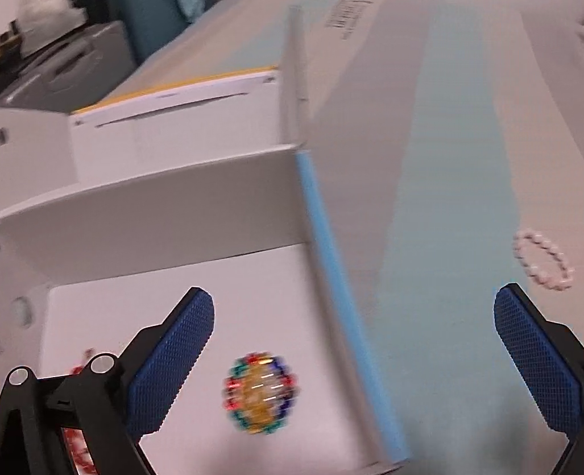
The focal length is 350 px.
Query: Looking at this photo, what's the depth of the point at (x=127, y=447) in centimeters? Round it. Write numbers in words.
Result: Five centimetres.
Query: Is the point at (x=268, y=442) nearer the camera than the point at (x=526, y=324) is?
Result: No.
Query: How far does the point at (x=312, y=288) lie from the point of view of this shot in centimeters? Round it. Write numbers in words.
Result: Thirty-two centimetres.
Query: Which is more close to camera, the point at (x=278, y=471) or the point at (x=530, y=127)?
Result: The point at (x=278, y=471).
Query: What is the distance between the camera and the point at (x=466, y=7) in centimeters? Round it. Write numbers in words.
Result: Eighty-one centimetres.
